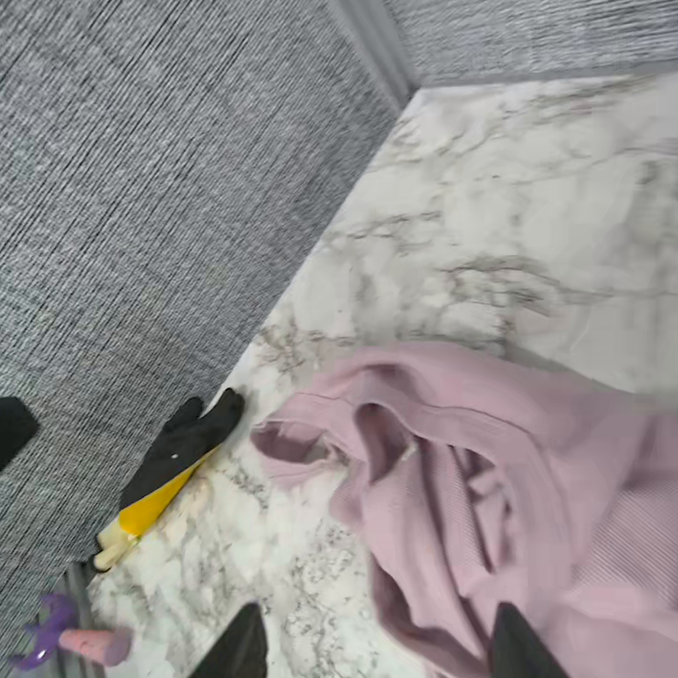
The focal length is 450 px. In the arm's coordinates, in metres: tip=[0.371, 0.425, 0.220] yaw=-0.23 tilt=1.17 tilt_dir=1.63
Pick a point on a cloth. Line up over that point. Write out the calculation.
Cloth: pixel (591, 544)
Where the gripper would land: (591, 675)
Error right in the image ~ 0.024 m
Error up in the image ~ 0.046 m
Image right, in the arm's axes = (cos(yaw), sin(yaw)) = (cos(-0.23), sin(-0.23)) = (0.974, -0.228)
Image up, in the arm's axes = (-sin(yaw), cos(yaw)) = (0.228, 0.974)
Move = error right * image right + error up * image up = 0.024 * (0.974, -0.228) + 0.046 * (0.228, 0.974) = (0.034, 0.039) m
New position = tip + move = (0.371, 0.425) + (0.034, 0.039) = (0.405, 0.464) m
Length of the move = sqrt(0.034**2 + 0.039**2) = 0.052 m
Lined up before moving (within 0.02 m)? 0.052 >= 0.02, so no
